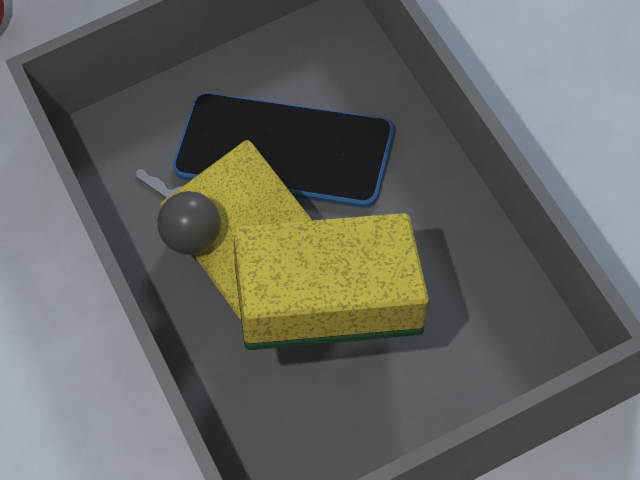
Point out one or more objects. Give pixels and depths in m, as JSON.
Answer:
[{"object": "phone", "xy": [291, 146], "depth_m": 0.939}, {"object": "ball", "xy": [189, 222], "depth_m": 0.838}]

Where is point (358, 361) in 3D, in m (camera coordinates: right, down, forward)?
(0.024, 0.077, 0.867)

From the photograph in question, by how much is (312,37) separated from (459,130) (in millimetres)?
143

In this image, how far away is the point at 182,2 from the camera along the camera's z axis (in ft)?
3.082

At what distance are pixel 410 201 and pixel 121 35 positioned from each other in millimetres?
228

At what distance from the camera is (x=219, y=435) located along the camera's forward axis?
852 mm

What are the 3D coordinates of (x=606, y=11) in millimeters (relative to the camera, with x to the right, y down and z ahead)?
(205, -164, 981)

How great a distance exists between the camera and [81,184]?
950 millimetres

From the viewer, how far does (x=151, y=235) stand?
92.5 centimetres

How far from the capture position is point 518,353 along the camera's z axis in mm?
859

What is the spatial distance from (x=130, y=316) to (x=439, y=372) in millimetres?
196

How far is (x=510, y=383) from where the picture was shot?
85.0 cm

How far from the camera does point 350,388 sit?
0.858 meters

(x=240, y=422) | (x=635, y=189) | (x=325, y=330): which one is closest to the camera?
(x=325, y=330)

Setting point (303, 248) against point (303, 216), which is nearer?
point (303, 248)

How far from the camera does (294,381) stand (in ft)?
2.836

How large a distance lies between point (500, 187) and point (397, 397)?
0.153m

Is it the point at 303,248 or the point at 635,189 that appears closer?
the point at 303,248
